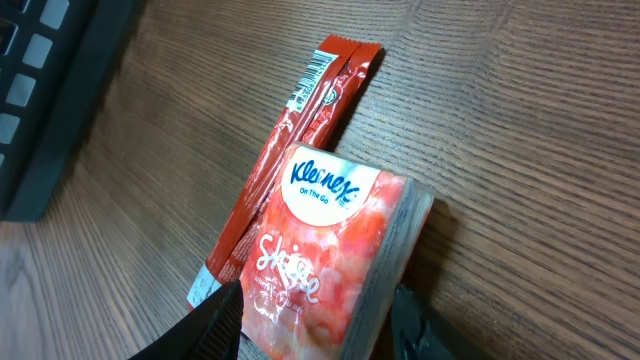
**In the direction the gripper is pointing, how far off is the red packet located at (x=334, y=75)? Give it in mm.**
82 mm

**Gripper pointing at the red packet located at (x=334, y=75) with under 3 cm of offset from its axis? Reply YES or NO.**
NO

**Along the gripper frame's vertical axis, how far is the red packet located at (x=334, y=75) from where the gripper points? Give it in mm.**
53 mm up

